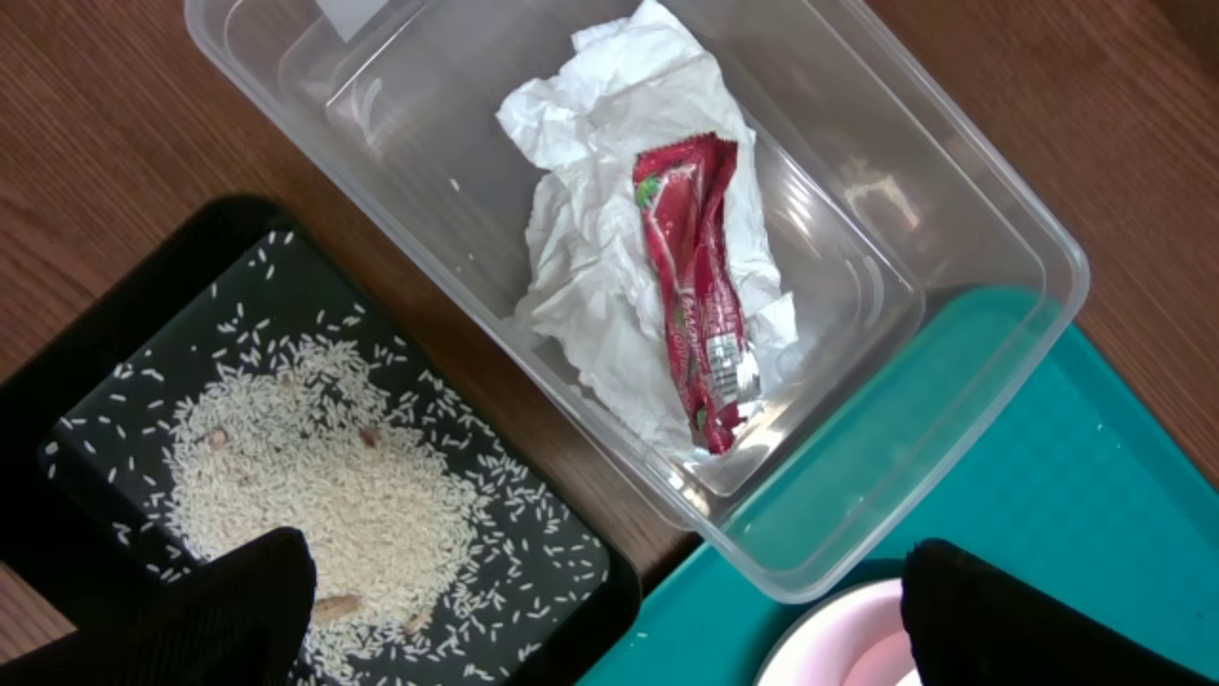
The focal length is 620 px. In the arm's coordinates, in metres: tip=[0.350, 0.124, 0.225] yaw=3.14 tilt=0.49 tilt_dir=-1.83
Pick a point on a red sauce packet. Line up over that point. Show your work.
Red sauce packet: at (682, 172)
Going straight down, the gripper lands at: (550, 414)
Offset right in the picture: about 0.055 m
Offset up in the picture: about 0.113 m
Picture right, in the arm's axes = (cos(yaw), sin(yaw)) = (cos(3.14), sin(3.14)) = (-1.000, 0.002)
Picture up, in the arm's axes = (-sin(yaw), cos(yaw)) = (-0.002, -1.000)
Move = offset right * picture right + offset up * picture up = 0.055 * (-1.000, 0.002) + 0.113 * (-0.002, -1.000) = (-0.055, -0.113) m
Target = tip + move = (0.350, 0.124) + (-0.055, -0.113) = (0.295, 0.011) m
Length of the move = sqrt((-0.055)^2 + (-0.113)^2) = 0.126 m
Lined up before moving (within 0.02 m)? 0.126 >= 0.02, so no
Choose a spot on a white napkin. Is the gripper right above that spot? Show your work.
White napkin: at (637, 96)
Going straight down, the gripper lands at: (550, 414)
Offset right in the picture: about 0.038 m
Offset up in the picture: about 0.153 m
Picture right, in the arm's axes = (cos(yaw), sin(yaw)) = (cos(3.14), sin(3.14)) = (-1.000, 0.002)
Picture up, in the arm's axes = (-sin(yaw), cos(yaw)) = (-0.002, -1.000)
Move = offset right * picture right + offset up * picture up = 0.038 * (-1.000, 0.002) + 0.153 * (-0.002, -1.000) = (-0.038, -0.153) m
Target = tip + move = (0.350, 0.124) + (-0.038, -0.153) = (0.312, -0.029) m
Length of the move = sqrt((-0.038)^2 + (-0.153)^2) = 0.158 m
Lined up (within 0.02 m)? 0.158 >= 0.02, so no
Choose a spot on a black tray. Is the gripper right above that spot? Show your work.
Black tray: at (242, 246)
Going straight down, the gripper lands at: (550, 414)
Offset right in the picture: about -0.151 m
Offset up in the picture: about 0.084 m
Picture right, in the arm's axes = (cos(yaw), sin(yaw)) = (cos(3.14), sin(3.14)) = (-1.000, 0.002)
Picture up, in the arm's axes = (-sin(yaw), cos(yaw)) = (-0.002, -1.000)
Move = offset right * picture right + offset up * picture up = -0.151 * (-1.000, 0.002) + 0.084 * (-0.002, -1.000) = (0.151, -0.084) m
Target = tip + move = (0.350, 0.124) + (0.151, -0.084) = (0.501, 0.040) m
Length of the move = sqrt(0.151^2 + (-0.084)^2) = 0.173 m
Lined up (within 0.02 m)? 0.173 >= 0.02, so no
